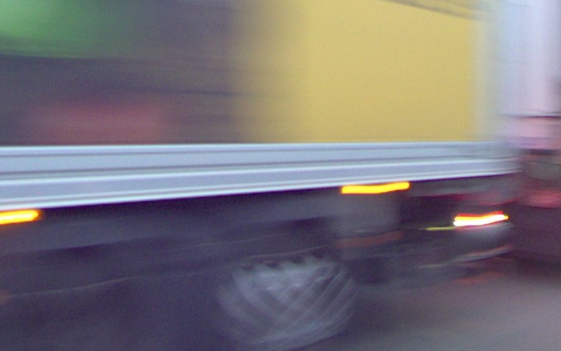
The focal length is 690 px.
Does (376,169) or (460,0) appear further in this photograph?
(460,0)

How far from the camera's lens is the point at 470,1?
4870mm

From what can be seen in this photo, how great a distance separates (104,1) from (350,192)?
2.47 m

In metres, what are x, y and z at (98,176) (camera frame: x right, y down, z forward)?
(-0.74, 0.00, 2.76)

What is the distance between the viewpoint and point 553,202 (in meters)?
6.96

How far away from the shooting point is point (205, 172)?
316 centimetres

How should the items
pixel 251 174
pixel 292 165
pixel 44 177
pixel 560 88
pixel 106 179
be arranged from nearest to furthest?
pixel 44 177, pixel 106 179, pixel 251 174, pixel 292 165, pixel 560 88

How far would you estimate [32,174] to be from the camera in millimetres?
2573

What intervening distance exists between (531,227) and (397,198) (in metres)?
2.18

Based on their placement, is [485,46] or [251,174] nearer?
[251,174]

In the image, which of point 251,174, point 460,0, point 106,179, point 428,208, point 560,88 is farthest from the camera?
point 560,88

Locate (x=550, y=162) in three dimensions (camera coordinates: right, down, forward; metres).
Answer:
(2.49, -0.12, 6.64)

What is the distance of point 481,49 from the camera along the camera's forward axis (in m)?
4.98

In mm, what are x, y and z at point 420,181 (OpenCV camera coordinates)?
(958, 35, 4897)

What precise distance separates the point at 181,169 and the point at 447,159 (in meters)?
2.24

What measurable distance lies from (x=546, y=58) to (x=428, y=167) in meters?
3.06

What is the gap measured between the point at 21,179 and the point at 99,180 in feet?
1.09

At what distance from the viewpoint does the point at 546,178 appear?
6954 mm

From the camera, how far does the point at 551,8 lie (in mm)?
6829

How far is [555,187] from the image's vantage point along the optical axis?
272 inches

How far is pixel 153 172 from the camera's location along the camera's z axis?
2.96 metres

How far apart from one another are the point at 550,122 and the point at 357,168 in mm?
3662

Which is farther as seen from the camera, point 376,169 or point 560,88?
point 560,88
